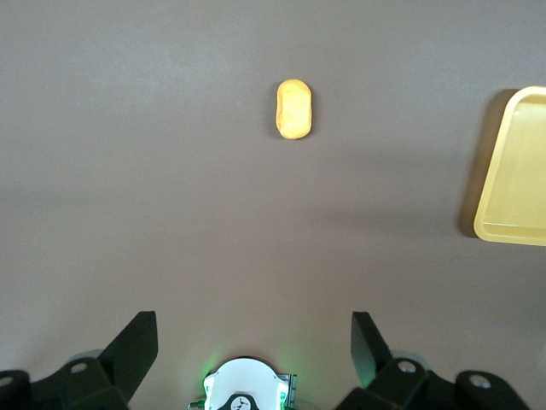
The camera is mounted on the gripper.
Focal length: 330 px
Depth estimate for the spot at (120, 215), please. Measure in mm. 642
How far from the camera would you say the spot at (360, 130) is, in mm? 567
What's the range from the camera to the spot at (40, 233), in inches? 26.2
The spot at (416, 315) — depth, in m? 0.663
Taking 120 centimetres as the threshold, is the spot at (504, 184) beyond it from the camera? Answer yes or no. no
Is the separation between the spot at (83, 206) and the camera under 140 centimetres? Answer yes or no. yes
